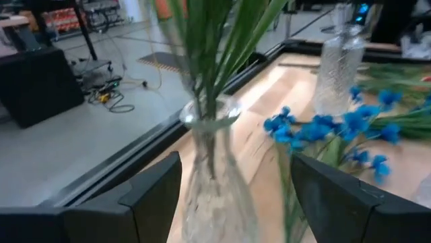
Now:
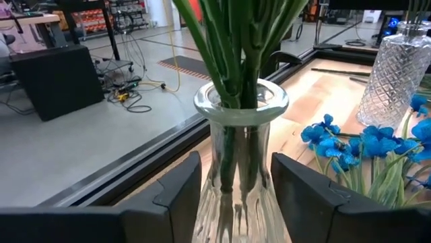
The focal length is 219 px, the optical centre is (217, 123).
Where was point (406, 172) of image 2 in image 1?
[343, 150]
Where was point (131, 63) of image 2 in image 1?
[110, 62]
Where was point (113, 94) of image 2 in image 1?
[94, 95]
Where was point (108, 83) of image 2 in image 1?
[88, 84]
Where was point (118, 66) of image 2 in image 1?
[96, 66]
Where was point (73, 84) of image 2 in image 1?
[51, 87]
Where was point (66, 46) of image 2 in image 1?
[38, 49]
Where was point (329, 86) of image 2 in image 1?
[292, 80]
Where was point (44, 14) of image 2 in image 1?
[10, 16]
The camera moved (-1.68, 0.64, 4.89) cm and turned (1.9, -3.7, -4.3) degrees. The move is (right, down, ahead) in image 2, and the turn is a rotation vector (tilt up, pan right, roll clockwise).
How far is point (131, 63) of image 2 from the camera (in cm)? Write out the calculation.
Same point in image 1: (110, 62)
Lens distortion: small
Without the rotation = (110, 62) rotated by (-1.9, 3.7, 4.3) degrees = (132, 64)
Parallax in x = 132 − 131 = 1 px, too small to triangulate
Depth by eye ≈ 313.7 cm
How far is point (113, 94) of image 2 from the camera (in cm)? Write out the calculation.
Same point in image 1: (94, 95)
Lens distortion: small
Without the rotation = (94, 95) rotated by (-1.9, 3.7, 4.3) degrees = (114, 95)
Parallax in x = 114 − 113 = 1 px, too small to triangulate
Depth by eye ≈ 257.1 cm
